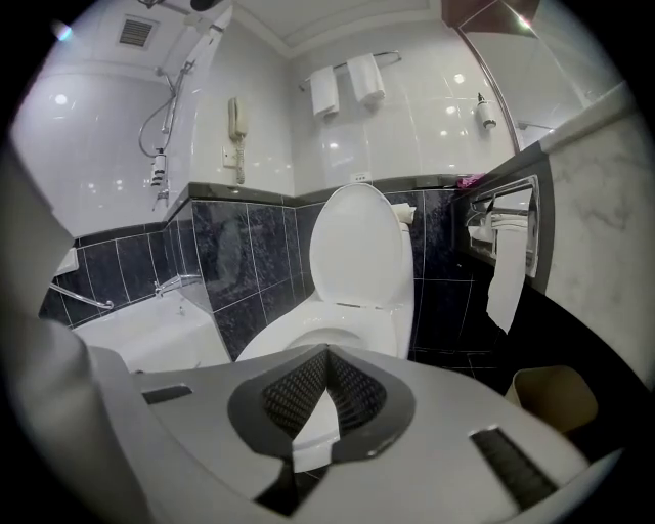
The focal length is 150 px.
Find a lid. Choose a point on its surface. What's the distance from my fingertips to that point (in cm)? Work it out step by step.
Where the fingertips would meet: at (319, 340), depth ~ 10.7 cm
Lid: at (355, 248), depth ~ 53.7 cm
Forward = object depth - fingertip depth = 53.7 - 10.7 = 43.0 cm
Right of the fingertips ~ 10.2 cm
Down from the fingertips ~ -12.0 cm
Straight-line distance = sqrt(forward**2 + right**2 + down**2) = sqrt(43.0**2 + 10.2**2 + (-12.0)**2) = 45.8 cm
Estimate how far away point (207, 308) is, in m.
0.499
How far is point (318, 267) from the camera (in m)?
0.596
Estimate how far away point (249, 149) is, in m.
0.556
